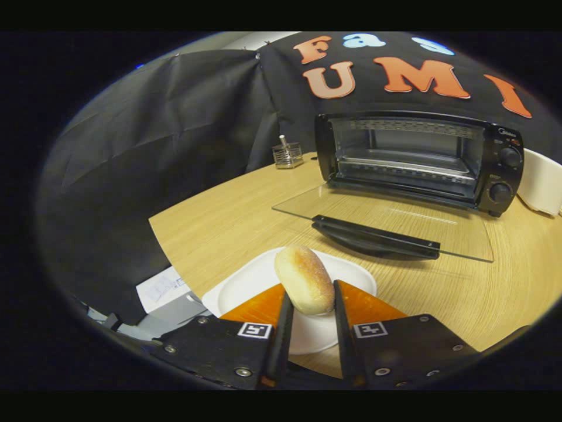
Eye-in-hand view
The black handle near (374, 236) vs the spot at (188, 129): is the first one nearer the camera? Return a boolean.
true

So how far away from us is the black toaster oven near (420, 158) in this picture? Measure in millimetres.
313 millimetres

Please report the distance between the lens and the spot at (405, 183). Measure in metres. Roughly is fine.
0.28 metres

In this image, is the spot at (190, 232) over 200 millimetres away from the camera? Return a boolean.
true

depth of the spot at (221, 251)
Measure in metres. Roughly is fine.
0.30 metres

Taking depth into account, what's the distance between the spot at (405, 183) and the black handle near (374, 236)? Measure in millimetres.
182 millimetres

